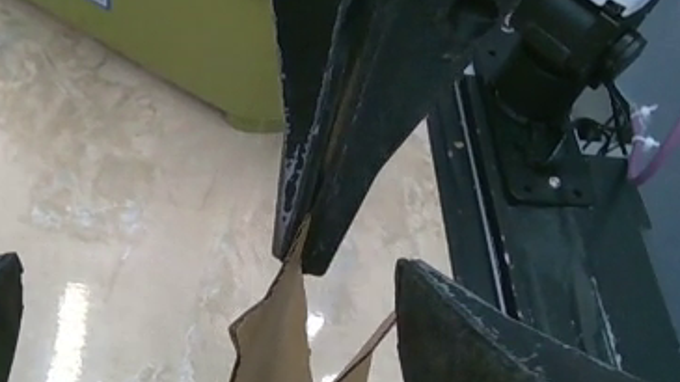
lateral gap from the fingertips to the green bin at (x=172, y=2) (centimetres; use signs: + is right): -4
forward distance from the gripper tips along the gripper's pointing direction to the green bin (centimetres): 31
